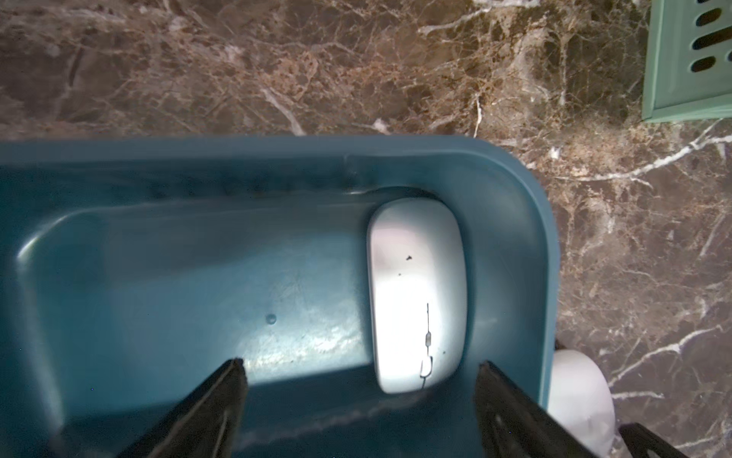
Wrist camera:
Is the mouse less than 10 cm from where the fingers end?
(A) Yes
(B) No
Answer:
A
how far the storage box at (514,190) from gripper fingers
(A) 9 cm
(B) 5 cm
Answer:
A
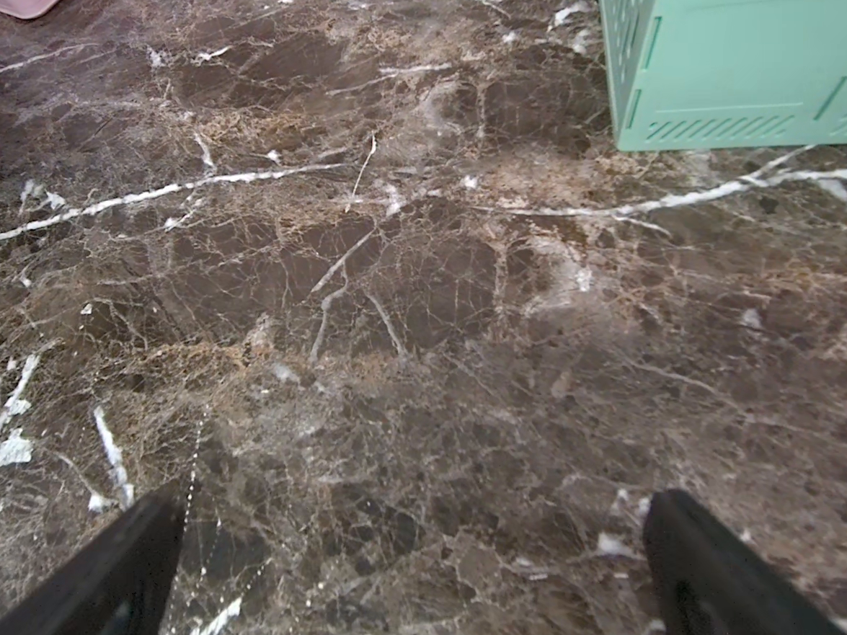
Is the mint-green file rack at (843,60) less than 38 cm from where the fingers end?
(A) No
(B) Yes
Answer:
B
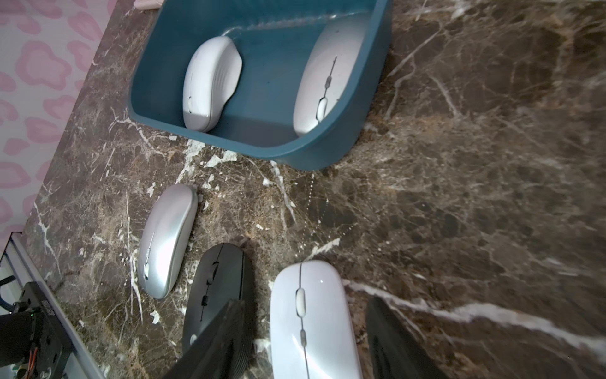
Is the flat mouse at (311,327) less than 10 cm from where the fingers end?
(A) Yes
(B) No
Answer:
A
